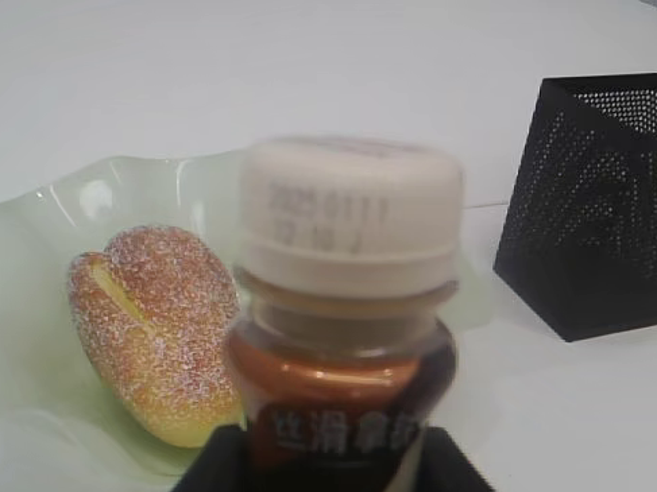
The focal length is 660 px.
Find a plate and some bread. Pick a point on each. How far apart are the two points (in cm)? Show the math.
Plate: at (7, 360), depth ≈ 24.1 cm
Bread: at (153, 299), depth ≈ 24.1 cm
Offset across the image ≈ 5.7 cm
Depth offset = 24.1 - 24.1 = 0.0 cm
Total distance = √(offset across the image² + depth offset²) = √(5.7² + 0.0²) = 5.7 cm
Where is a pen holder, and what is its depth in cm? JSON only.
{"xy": [636, 161], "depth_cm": 27.6}
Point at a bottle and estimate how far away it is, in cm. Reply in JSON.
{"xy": [339, 349], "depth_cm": 9.4}
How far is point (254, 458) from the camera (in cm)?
10.2
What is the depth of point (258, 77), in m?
0.630
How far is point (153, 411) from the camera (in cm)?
23.4
